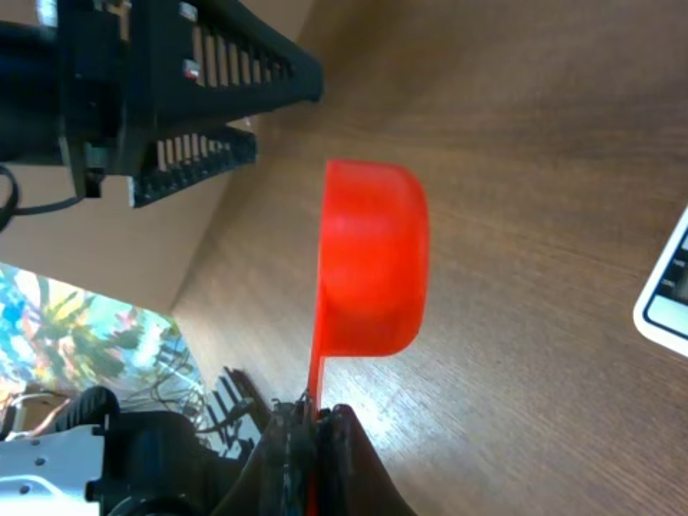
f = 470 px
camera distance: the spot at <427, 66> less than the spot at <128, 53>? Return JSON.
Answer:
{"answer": false}
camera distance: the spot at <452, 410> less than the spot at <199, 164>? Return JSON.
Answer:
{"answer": false}
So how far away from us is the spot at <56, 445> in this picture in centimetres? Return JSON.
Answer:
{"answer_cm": 30.1}
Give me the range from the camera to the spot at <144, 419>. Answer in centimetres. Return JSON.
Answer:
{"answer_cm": 33.5}
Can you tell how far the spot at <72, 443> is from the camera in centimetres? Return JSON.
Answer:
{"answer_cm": 30.5}
